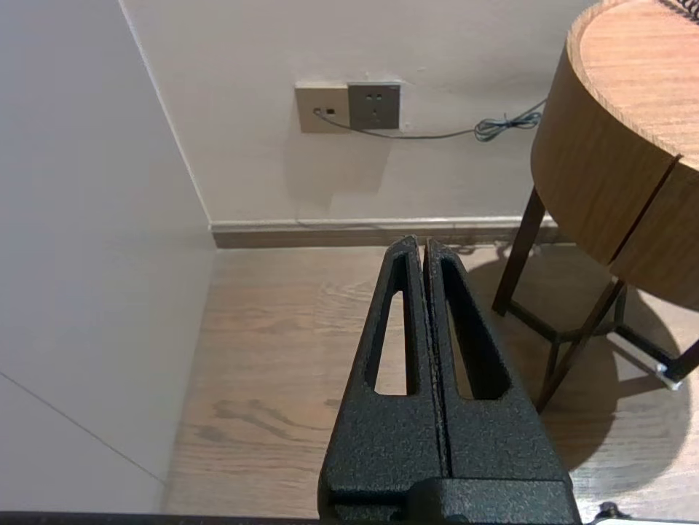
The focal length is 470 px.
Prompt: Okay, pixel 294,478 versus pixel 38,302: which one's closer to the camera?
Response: pixel 38,302

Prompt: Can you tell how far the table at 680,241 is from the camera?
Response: 411 mm

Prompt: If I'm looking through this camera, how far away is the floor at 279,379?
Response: 895 mm

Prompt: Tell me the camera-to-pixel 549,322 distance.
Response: 911 mm

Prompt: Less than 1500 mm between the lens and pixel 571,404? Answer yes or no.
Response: yes

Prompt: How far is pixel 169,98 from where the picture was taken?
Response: 789 mm

